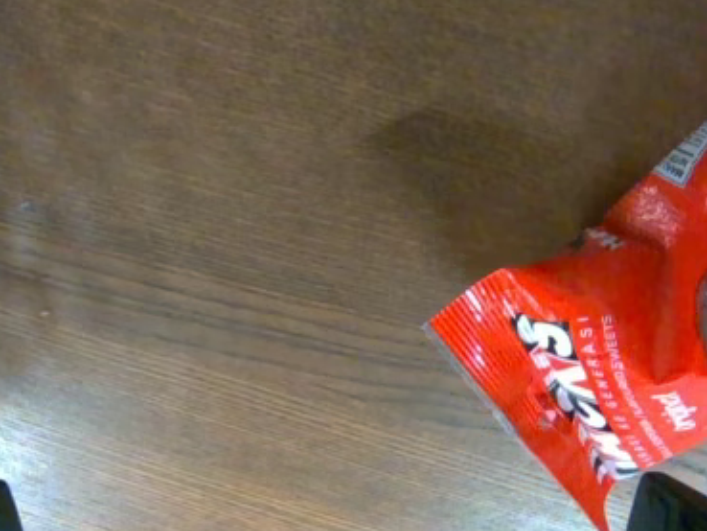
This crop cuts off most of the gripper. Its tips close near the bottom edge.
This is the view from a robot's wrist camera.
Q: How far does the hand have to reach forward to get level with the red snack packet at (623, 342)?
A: 8.6 centimeters
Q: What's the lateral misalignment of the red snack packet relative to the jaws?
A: 8.7 centimeters to the right
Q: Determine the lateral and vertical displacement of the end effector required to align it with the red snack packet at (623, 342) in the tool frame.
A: 8.7 centimeters to the right, then 2.0 centimeters down
